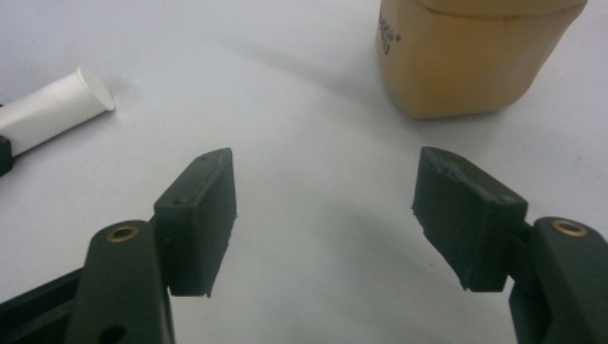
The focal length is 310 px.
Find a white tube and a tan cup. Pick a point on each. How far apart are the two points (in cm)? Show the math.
White tube: at (72, 99), depth ≈ 16.3 cm
Tan cup: at (465, 49), depth ≈ 11.1 cm
Offset across the image ≈ 18.0 cm
Depth offset = 16.3 - 11.1 = 5.2 cm
Total distance = √(offset across the image² + depth offset²) = √(18.0² + 5.2²) = 18.7 cm
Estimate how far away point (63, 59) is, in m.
0.21
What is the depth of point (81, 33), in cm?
22.5
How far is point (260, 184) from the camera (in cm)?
14.8
